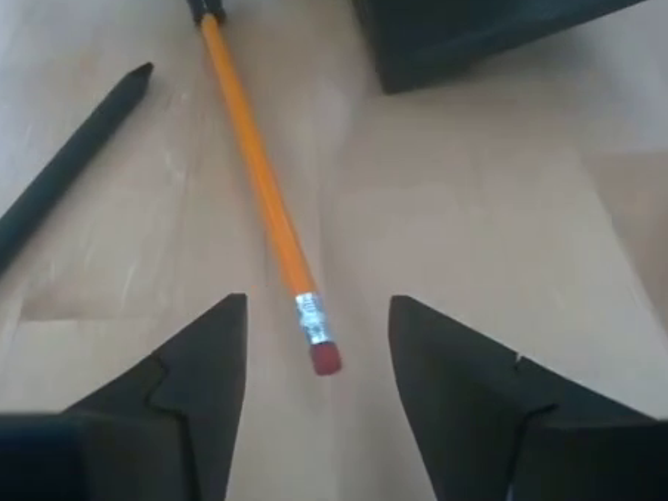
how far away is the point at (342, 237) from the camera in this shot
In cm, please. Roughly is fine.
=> Approximately 16 cm
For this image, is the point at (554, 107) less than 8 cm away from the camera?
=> No
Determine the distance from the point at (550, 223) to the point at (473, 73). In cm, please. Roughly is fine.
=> Approximately 8 cm
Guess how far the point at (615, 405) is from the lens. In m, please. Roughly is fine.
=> Approximately 0.07 m
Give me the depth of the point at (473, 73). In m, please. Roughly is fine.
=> Approximately 0.20 m
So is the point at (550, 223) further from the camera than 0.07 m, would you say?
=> Yes
